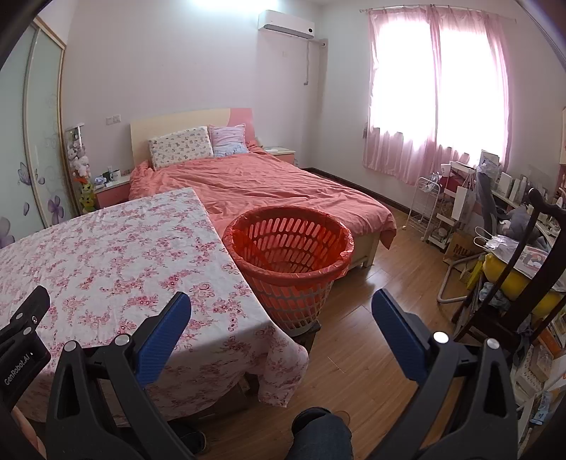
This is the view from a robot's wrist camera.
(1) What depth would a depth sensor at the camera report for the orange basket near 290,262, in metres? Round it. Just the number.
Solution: 0.7
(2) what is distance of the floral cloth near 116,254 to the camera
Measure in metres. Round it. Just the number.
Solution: 0.4
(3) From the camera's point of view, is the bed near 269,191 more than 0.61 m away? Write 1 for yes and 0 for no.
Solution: 1
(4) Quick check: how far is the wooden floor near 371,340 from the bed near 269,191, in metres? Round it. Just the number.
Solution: 1.1
